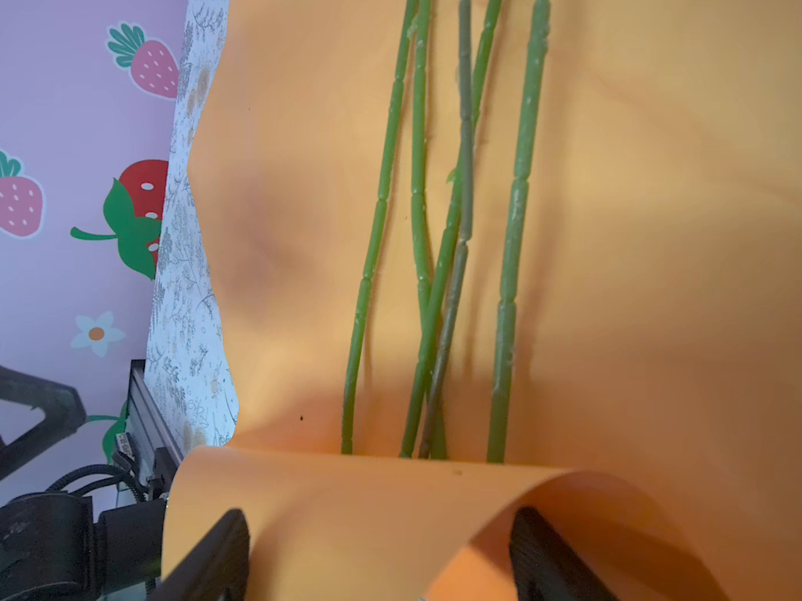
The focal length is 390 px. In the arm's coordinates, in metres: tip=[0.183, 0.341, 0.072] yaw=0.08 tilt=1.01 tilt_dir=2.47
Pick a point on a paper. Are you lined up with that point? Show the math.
Paper: at (728, 354)
Where the gripper would land if lowered vertically: (376, 533)
Gap right in the picture: about 0.061 m
Gap up in the picture: about 0.040 m
Picture right, in the arm's axes = (cos(yaw), sin(yaw)) = (cos(0.08), sin(0.08)) = (0.997, 0.080)
Picture up, in the arm's axes = (-sin(yaw), cos(yaw)) = (-0.080, 0.997)
Move = gap right * picture right + gap up * picture up = 0.061 * (0.997, 0.080) + 0.040 * (-0.080, 0.997) = (0.058, 0.045) m
New position = tip + move = (0.183, 0.341) + (0.058, 0.045) = (0.241, 0.386) m
Distance to move = sqrt(0.058^2 + 0.045^2) = 0.073 m
Lined up (within 0.02 m)? 0.073 >= 0.02, so no
